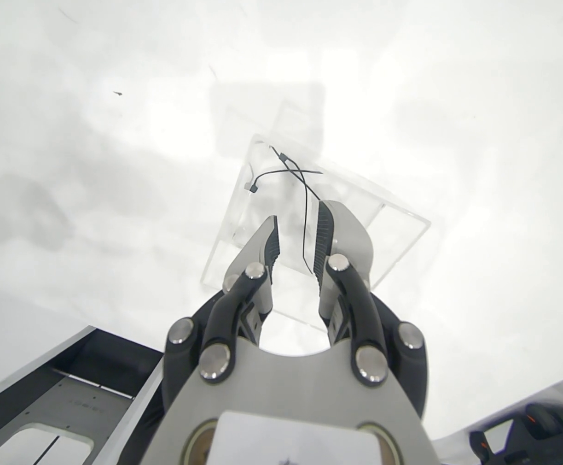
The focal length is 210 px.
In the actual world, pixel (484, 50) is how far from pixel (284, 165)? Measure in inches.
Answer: 4.6 in.
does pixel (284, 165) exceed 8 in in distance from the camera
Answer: No.
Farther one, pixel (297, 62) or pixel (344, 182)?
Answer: Pixel (344, 182).
